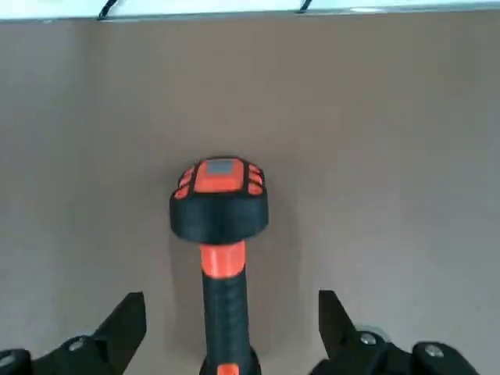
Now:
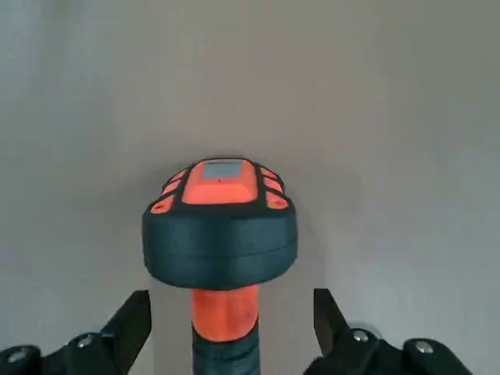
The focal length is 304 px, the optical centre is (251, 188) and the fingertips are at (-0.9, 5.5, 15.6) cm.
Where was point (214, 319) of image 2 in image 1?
[216, 263]
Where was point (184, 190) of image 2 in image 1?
[195, 182]
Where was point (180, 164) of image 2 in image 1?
[189, 161]
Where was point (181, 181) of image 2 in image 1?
[192, 176]
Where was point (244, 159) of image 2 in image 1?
[237, 158]
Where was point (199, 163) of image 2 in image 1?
[203, 162]
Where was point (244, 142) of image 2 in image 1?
[238, 144]
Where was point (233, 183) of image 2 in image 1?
[227, 177]
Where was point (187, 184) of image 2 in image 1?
[196, 178]
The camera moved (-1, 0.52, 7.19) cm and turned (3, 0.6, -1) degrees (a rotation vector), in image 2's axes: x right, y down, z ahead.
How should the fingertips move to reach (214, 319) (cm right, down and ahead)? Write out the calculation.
Match in image 1: (216, 263)
Lens distortion: small
With the camera's turn undone = (216, 263) rotated by (-3, -0.6, 1) degrees = (211, 280)
Shift in y = 280 − 319 = -39 px
Pixels from centre = 280 − 188 = 92 px
Depth = (focal length × move down − pixels from centre × move ahead) / shift = (304 × 0.52 − 92 × 7.19) / (-39) = (158.08 − 661.48) / (-39) = -503.4 / (-39) = 12.9 cm
Right of the camera = (x − centre x) × depth / focal length = (214 − 251) × 12.9 / 304 = -1.6 cm
Down from the camera = (y − centre y) × depth / focal length = (319 − 188) × 12.9 / 304 = 5.6 cm
From the fingertips = (right, down, depth) − fingertips = (-1.6, 5.6, 12.9) − (-0.9, 5.5, 15.6) = (-0.7, 0.1, -2.7) cm
Between the fingers? maybe
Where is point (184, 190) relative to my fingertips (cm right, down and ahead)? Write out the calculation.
Match in image 1: (195, 182)
Lens distortion: small
With the camera's turn undone = (195, 182) rotated by (-3, -0.6, 1) degrees = (192, 197)
Shift in x = 192 − 184 = 8 px, too small to triangulate
Depth ≈ 14.0 cm
Right of the camera = (x − centre x) × depth / focal length = (184 − 251) × 14.0 / 304 = -3.1 cm
Down from the camera = (y − centre y) × depth / focal length = (190 − 188) × 14.0 / 304 = 0.1 cm
From the fingertips = (right, down, depth) − fingertips = (-3.1, 0.1, 14.0) − (-0.9, 5.5, 15.6) = (-2.2, -5.4, -1.6) cm
Between the fingers? no
